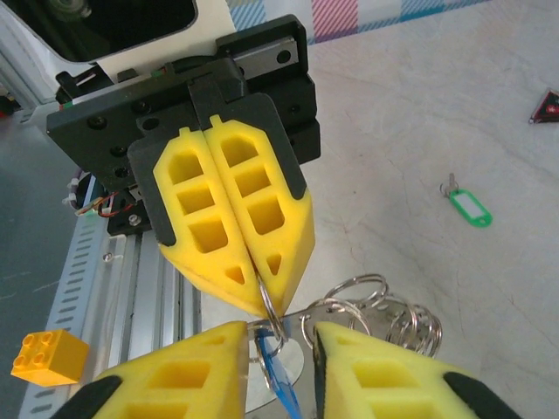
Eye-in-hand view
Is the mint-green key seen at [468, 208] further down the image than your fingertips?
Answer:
no
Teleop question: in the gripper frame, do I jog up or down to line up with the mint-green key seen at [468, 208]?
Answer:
down
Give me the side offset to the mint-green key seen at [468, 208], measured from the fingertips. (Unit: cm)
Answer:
18.5 centimetres to the right
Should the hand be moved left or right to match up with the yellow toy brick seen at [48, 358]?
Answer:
left
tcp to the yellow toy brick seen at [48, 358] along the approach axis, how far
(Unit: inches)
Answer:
4.5 inches
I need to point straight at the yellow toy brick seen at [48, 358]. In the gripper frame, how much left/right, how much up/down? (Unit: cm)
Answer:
17.6 centimetres to the left, then 14.5 centimetres down
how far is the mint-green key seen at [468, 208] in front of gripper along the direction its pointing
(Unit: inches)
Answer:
9.1 inches
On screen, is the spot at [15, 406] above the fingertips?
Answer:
no
